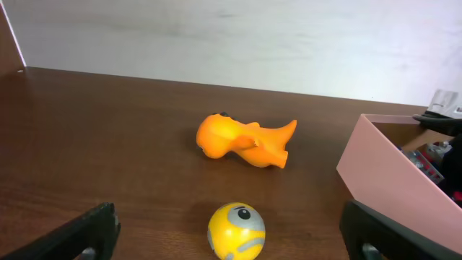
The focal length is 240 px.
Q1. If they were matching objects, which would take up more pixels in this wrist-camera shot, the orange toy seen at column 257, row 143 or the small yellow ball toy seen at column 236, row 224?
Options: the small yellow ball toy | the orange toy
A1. the small yellow ball toy

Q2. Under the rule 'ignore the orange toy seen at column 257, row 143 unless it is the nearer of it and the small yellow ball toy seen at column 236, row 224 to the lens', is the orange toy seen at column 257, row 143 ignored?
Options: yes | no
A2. yes

